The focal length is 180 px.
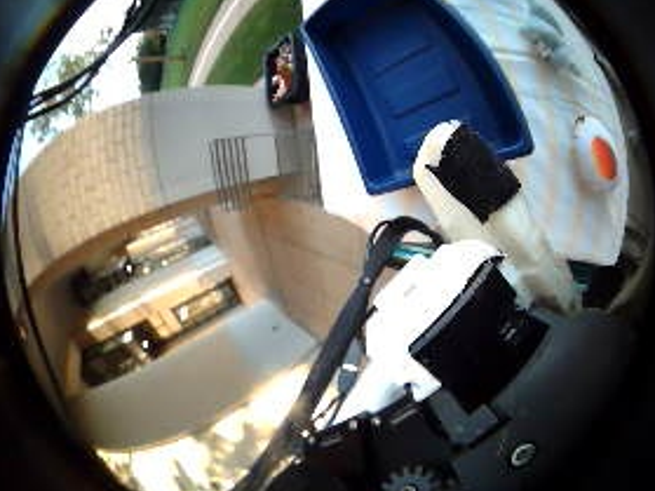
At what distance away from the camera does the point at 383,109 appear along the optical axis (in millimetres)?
271

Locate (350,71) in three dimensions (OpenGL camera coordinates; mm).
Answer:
(51, 360, -265)

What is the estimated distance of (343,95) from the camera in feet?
0.799

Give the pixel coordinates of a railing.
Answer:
(228, 172)

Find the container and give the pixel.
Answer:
(412, 69)

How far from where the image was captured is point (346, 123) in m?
0.246

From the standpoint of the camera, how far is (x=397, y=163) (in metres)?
0.301

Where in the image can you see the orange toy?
(597, 156)

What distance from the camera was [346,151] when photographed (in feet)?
1.222

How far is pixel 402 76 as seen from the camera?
0.214 meters

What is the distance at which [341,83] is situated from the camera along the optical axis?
24.2cm

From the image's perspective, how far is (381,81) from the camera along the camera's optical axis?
0.244 meters

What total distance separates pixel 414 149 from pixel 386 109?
0.324ft

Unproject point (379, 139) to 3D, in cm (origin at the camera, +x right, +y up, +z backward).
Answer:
(10.0, 20.0, -29.7)
